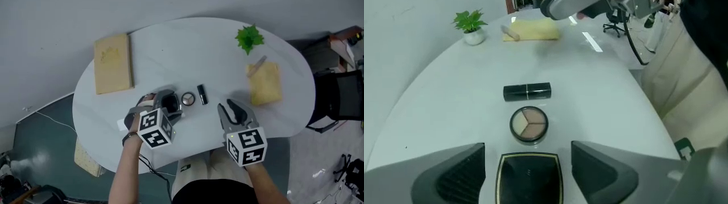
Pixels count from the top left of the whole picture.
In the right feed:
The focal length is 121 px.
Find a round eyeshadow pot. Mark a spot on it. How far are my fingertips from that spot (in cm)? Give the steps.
Where the fingertips would meet: at (538, 141), depth ~ 11.0 cm
Round eyeshadow pot: at (529, 124), depth ~ 14.9 cm
Ahead = object depth - fingertip depth = 14.9 - 11.0 = 3.9 cm
Right of the fingertips ~ -0.8 cm
Down from the fingertips ~ -0.5 cm
Total distance = sqrt(ahead**2 + right**2 + down**2) = sqrt(3.9**2 + (-0.8)**2 + (-0.5)**2) = 4.0 cm
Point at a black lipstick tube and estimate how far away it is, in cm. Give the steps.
Pixel: (527, 92)
Edge pixels: (503, 94), (550, 90)
Apparent size = sqrt((550 - 503)**2 + (94 - 90)**2) = 47 px
True size ~ 7.2 cm
Depth = focal length * true size / apparent size = 121 * 7.2 / 47 = 18.5 cm
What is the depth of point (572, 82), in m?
0.21
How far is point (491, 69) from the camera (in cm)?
25.4
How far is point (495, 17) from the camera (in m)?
1.00
